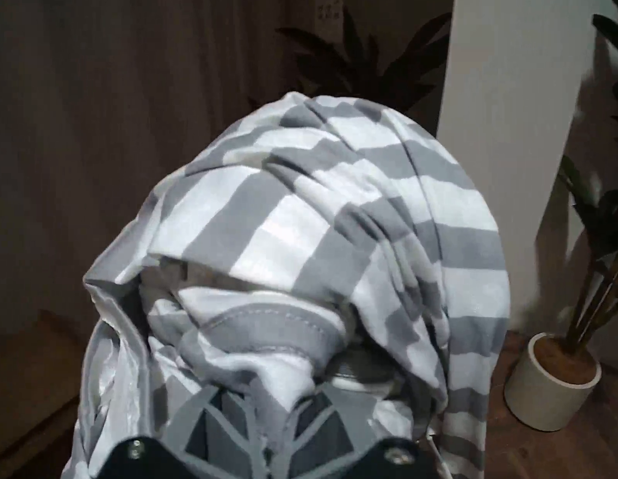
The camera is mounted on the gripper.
What's the camera depth reading for the surface at (133, 457), in centimeters? Answer in a sentence. The surface at (133, 457) appears at a camera distance of 6.9 cm.
Which of the surface at (205, 135) and the surface at (136, 64) is at the greater distance from the camera? Answer in a sentence. In this photo, of the surface at (205, 135) and the surface at (136, 64), the more distant one is the surface at (205, 135).
Give me the depth of the surface at (433, 101). (in centimeters) Answer in a sentence. From the lens, the surface at (433, 101) is about 124.6 cm away.
Compare the surface at (287, 156) with the surface at (45, 35): which one is closer to the camera? Answer in a sentence. For the surface at (287, 156) versus the surface at (45, 35), closer to the camera is the surface at (287, 156).
What's the camera depth reading for the surface at (51, 21), in centimeters? Answer in a sentence. The depth of the surface at (51, 21) is 63.5 cm.
The surface at (51, 21) from the surface at (136, 64), distance, in centimeters? Answer in a sentence. Between the surface at (51, 21) and the surface at (136, 64), the distance is 21.6 cm.
